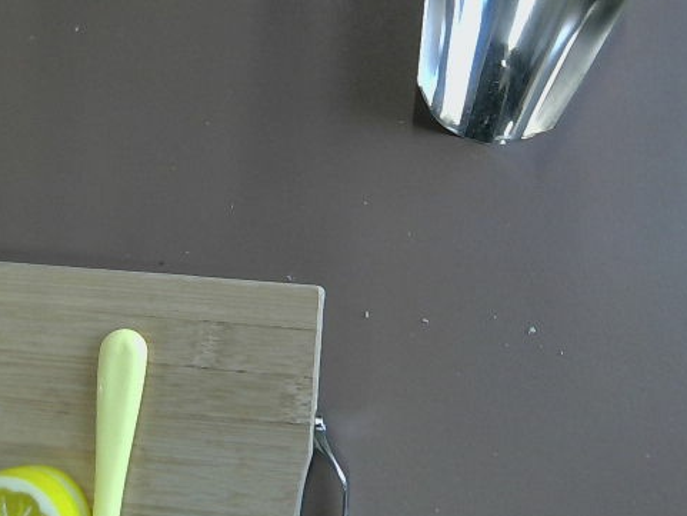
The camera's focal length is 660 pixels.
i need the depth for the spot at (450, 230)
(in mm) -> ~329 mm
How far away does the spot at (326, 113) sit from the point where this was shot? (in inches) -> ~13.1 in
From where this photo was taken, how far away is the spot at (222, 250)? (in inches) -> ~13.2 in
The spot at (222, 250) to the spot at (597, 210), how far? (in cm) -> ~18.8 cm
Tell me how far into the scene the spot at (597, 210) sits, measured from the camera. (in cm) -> ~32.5 cm
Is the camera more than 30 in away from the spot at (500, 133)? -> No
